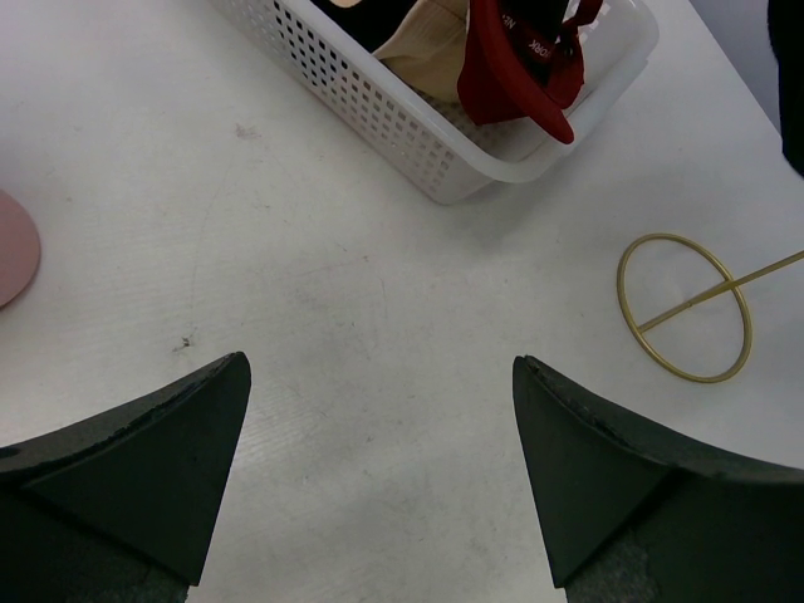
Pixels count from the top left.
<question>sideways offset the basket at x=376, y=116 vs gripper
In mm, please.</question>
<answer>Left: 15 mm</answer>
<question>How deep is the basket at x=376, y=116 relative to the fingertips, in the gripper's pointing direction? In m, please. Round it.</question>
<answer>0.24 m</answer>
